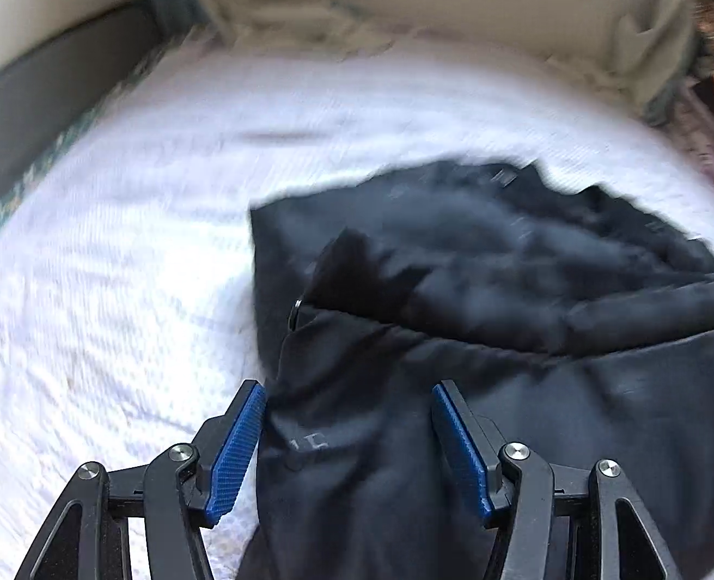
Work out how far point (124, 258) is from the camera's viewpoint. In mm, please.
Roughly 257 millimeters.
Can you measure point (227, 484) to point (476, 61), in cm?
Roughly 73.2 centimeters.
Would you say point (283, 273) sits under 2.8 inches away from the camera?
No.
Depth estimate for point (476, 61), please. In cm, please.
Roughly 52.4 centimeters.
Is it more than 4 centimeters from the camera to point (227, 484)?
Yes.
